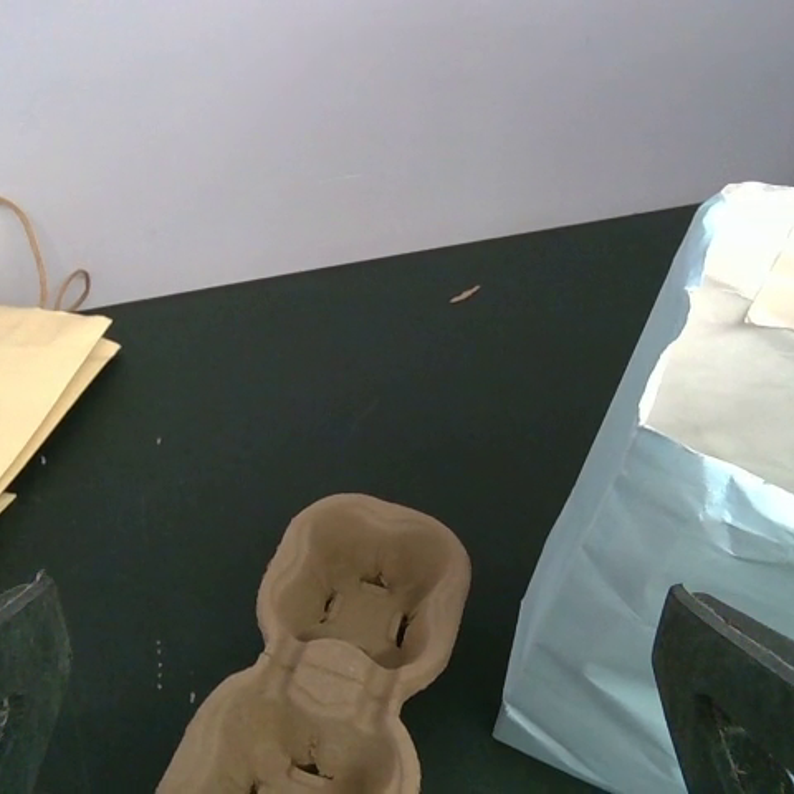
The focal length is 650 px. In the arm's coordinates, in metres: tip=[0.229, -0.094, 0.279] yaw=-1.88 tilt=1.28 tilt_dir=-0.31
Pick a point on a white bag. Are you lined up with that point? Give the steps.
White bag: pixel (722, 498)
Going straight down, the gripper lands: below the image
Error right in the image: about 0.076 m
Error up in the image: about 0.040 m
Image right, in the arm's axes = (cos(yaw), sin(yaw)) = (cos(-1.88), sin(-1.88)) = (-0.304, -0.953)
Image up, in the arm's axes = (-sin(yaw), cos(yaw)) = (0.953, -0.304)
Move = error right * image right + error up * image up = 0.076 * (-0.304, -0.953) + 0.040 * (0.953, -0.304) = (0.015, -0.085) m
Goal = tip + move = (0.229, -0.094) + (0.015, -0.085) = (0.244, -0.179) m
Length of the move = sqrt(0.015^2 + (-0.085)^2) = 0.086 m
Lined up (within 0.02 m)? 0.086 >= 0.02, so no
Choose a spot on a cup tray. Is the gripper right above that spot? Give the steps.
Cup tray: pixel (343, 664)
Going straight down, the gripper lands: below the image
Error right in the image: about -0.011 m
Error up in the image: about 0.096 m
Image right, in the arm's axes = (cos(yaw), sin(yaw)) = (cos(-1.88), sin(-1.88)) = (-0.304, -0.953)
Image up, in the arm's axes = (-sin(yaw), cos(yaw)) = (0.953, -0.304)
Move = error right * image right + error up * image up = -0.011 * (-0.304, -0.953) + 0.096 * (0.953, -0.304) = (0.095, -0.019) m
Goal = tip + move = (0.229, -0.094) + (0.095, -0.019) = (0.324, -0.113) m
Length of the move = sqrt(0.095^2 + (-0.019)^2) = 0.097 m
Lined up (within 0.02 m)? 0.097 >= 0.02, so no
